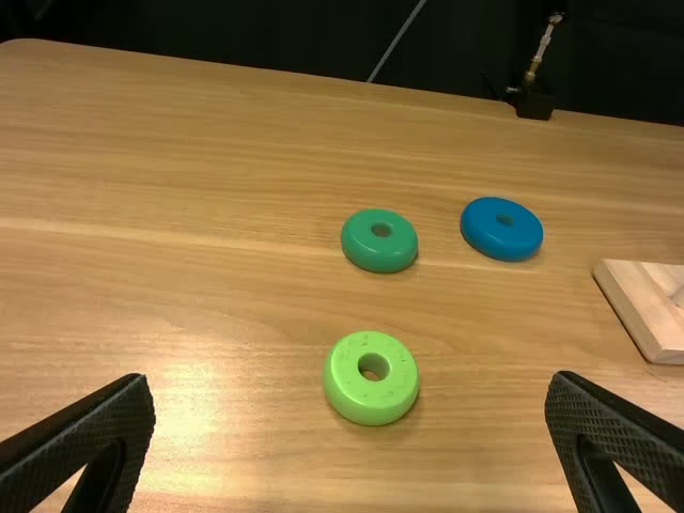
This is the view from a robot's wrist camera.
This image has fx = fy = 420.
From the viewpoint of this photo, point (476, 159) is 17.9 in away.
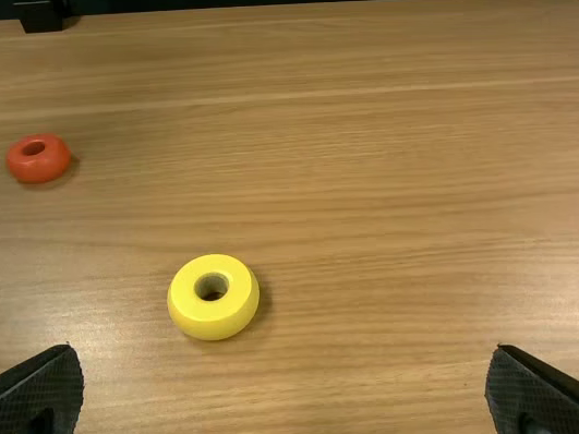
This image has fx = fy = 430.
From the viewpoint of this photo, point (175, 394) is 8.1 in away.
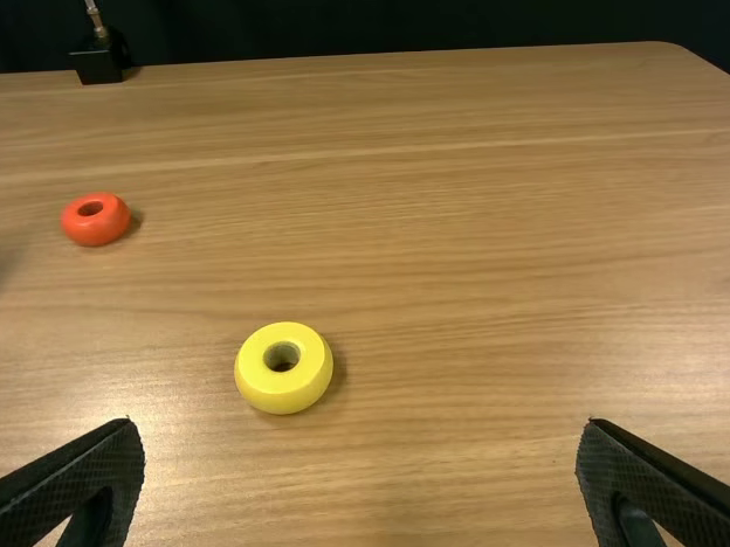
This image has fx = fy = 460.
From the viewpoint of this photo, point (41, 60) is 22.9 in away.
